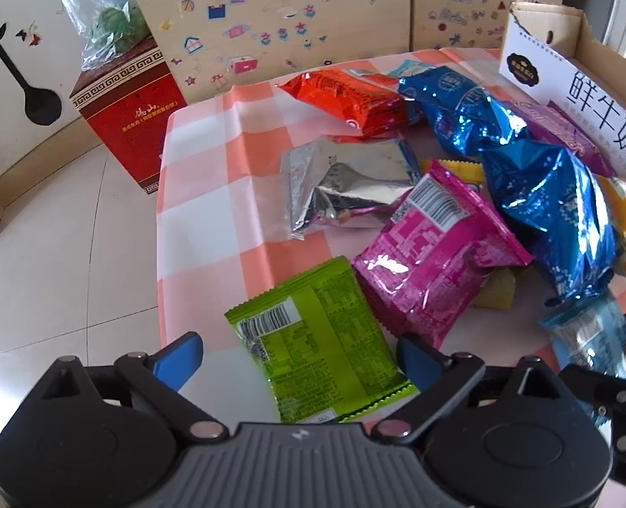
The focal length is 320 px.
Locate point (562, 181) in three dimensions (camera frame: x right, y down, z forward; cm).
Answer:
(10.1, -3.0, 9.7)

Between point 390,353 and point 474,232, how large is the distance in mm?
67

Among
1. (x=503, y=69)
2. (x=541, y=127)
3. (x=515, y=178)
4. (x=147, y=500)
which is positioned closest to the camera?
(x=147, y=500)

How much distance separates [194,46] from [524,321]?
0.354 metres

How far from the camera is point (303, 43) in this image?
281mm

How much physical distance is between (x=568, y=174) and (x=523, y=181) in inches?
0.86

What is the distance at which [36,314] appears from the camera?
0.531m

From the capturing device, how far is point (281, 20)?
252 millimetres

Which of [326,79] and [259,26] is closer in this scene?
[326,79]

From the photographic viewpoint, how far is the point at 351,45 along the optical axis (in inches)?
11.55

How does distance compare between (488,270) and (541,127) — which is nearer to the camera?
(488,270)

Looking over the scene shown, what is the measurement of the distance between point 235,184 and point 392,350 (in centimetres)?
15.1

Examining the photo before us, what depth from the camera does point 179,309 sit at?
0.590 ft

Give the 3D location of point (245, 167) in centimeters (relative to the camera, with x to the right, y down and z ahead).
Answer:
(-4.9, -6.3, 22.2)

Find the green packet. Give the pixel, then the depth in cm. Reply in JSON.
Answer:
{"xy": [321, 346], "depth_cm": 14.4}

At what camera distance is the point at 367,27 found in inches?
10.86

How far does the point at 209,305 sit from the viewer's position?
17.8 cm

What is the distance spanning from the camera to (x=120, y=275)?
21.21 inches
